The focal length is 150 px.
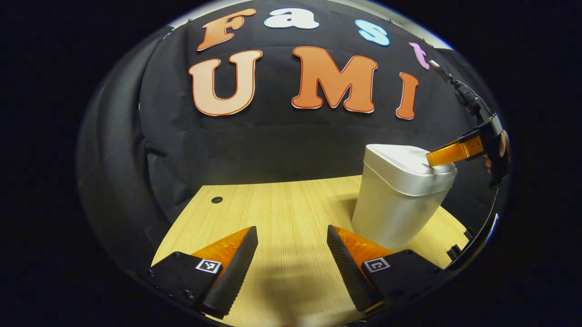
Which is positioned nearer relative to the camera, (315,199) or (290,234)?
(290,234)

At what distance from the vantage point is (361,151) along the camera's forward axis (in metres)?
0.659

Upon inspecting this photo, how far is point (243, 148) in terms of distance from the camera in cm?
57.9

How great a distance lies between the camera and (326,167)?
2.226 feet

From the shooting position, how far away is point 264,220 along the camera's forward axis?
47.4 cm

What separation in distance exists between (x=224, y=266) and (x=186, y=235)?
47.5cm

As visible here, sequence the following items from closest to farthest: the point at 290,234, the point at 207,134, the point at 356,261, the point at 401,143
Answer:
the point at 356,261 → the point at 290,234 → the point at 207,134 → the point at 401,143

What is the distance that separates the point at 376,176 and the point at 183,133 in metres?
0.714

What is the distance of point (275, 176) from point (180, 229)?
0.496 metres

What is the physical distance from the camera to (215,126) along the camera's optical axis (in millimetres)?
509

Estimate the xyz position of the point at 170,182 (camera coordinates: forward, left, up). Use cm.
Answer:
(51.3, 57.0, -9.0)

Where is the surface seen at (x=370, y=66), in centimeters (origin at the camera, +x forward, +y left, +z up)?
(43.9, -36.6, 52.0)

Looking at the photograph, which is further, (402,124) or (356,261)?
(402,124)

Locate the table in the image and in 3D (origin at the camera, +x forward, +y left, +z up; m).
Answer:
[281, 213], at (0.511, 0.035, -0.199)

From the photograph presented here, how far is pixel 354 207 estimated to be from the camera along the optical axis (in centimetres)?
53.7

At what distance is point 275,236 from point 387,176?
367 mm

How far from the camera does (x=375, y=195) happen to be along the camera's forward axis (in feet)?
1.018

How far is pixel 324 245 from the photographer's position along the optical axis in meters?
0.385
